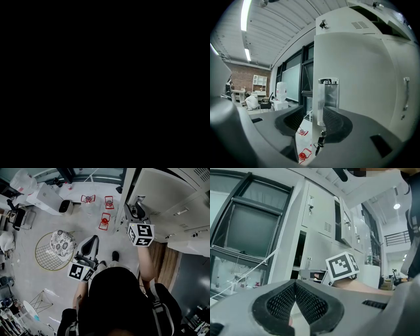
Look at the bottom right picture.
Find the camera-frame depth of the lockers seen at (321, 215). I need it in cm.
52.5

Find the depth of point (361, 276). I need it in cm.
83.1

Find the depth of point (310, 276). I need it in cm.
26.3

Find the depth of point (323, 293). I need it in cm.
8.3

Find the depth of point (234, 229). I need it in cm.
69.1

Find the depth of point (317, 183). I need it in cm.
117.6

